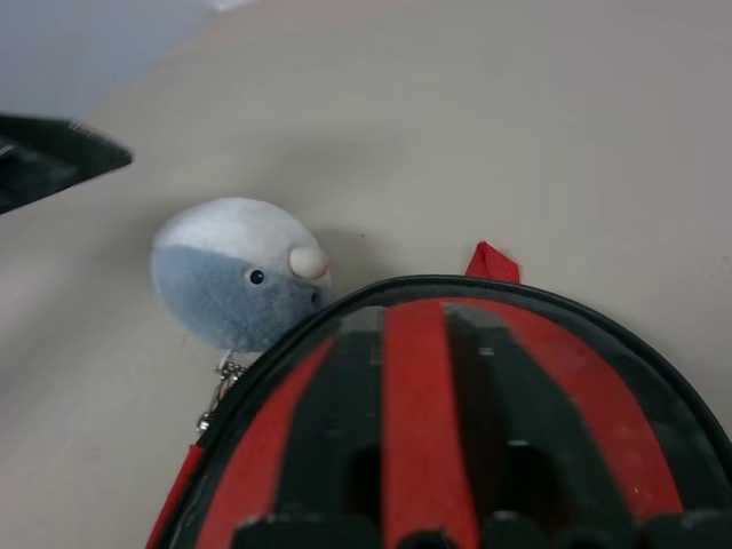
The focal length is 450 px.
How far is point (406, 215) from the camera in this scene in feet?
0.802

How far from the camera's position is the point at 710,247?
17.7 cm

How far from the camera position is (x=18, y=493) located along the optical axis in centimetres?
22.0

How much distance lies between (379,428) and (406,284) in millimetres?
122

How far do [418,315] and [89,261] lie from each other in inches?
11.39

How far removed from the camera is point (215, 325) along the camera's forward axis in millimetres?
182

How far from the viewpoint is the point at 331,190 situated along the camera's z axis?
285 mm

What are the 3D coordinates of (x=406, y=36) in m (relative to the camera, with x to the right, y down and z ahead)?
(0.041, -0.211, 0.395)

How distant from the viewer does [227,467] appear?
0.148m

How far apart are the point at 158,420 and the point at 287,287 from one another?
0.338 feet

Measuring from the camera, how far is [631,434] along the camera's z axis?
12.7cm

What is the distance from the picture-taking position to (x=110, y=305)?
0.297 metres

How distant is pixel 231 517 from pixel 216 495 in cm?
1.0

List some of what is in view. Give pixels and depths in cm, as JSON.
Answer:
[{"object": "plush charm", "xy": [235, 275], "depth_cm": 17.5}]

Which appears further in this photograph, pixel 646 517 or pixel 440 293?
pixel 440 293

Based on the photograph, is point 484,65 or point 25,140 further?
point 484,65

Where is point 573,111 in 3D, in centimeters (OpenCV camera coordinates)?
(12.0, -9.2, 25.1)

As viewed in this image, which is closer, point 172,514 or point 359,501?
point 359,501
